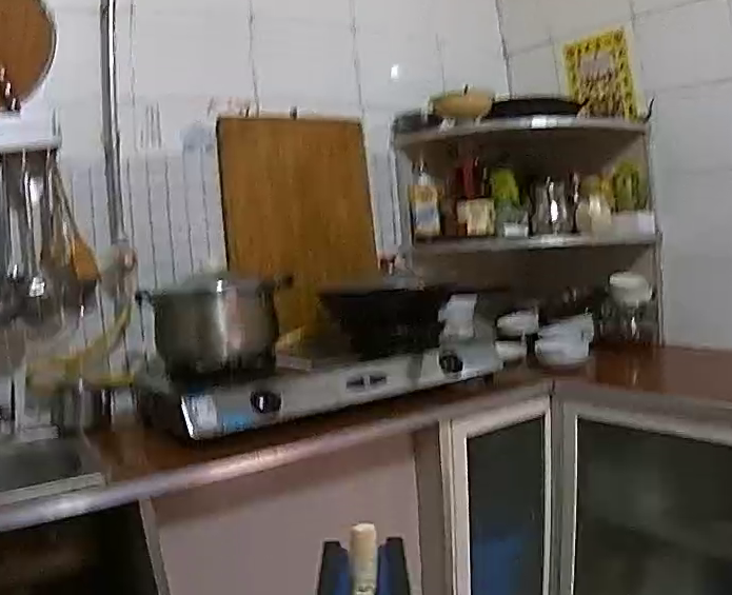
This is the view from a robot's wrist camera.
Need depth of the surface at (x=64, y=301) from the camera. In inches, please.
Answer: 51.9 in
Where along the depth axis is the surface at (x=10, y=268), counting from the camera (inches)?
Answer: 49.5 in
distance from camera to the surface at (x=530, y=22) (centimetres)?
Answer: 205.5 cm
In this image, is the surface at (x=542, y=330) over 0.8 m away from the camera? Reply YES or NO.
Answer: YES
